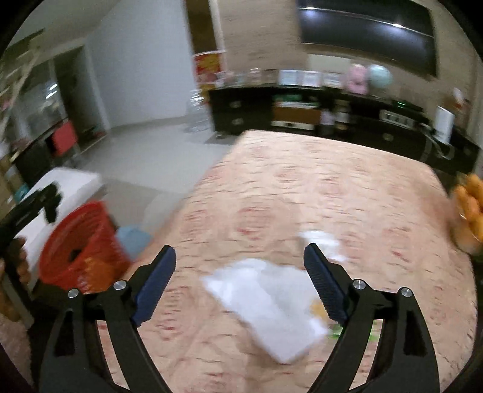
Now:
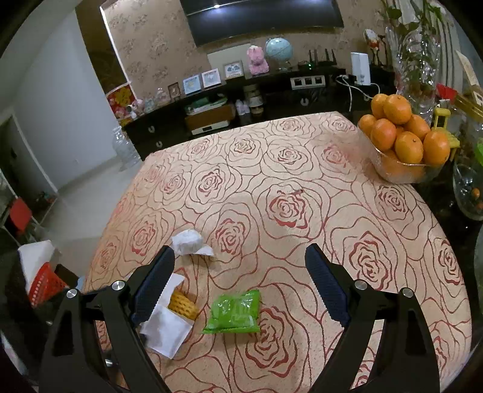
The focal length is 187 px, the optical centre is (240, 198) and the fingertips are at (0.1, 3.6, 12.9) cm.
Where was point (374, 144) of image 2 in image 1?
[462, 214]
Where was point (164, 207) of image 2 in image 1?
[280, 196]
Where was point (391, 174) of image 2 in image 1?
[461, 241]
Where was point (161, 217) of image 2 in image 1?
[273, 204]
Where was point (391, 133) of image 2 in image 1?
[475, 211]
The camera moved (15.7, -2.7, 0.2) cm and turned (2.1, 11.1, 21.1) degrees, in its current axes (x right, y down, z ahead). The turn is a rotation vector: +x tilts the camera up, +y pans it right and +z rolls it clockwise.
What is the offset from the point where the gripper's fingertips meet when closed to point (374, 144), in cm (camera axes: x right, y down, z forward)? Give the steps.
Match in image 1: (462, 214)
Lens distortion: too large to triangulate
Depth by eye ≈ 21.7 cm
Right of the camera ≈ 20.2 cm
Down from the camera ≈ -8.1 cm
From the fingertips = (right, down, depth) − fingertips = (20.2, -8.1, 21.7) − (0.1, 3.6, 12.9) = (20.1, -11.7, 8.8) cm
Would the fingertips close on that exact spot? no
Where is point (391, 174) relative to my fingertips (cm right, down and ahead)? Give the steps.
Match in image 1: (461, 241)
Lens distortion: too large to triangulate
Depth by eye ≈ 21.9 cm
Right of the camera ≈ 23.6 cm
Down from the camera ≈ -3.7 cm
From the fingertips = (right, down, depth) − fingertips = (23.6, -3.7, 21.9) − (0.1, 3.6, 12.9) = (23.5, -7.3, 9.0) cm
Would the fingertips close on that exact spot? no
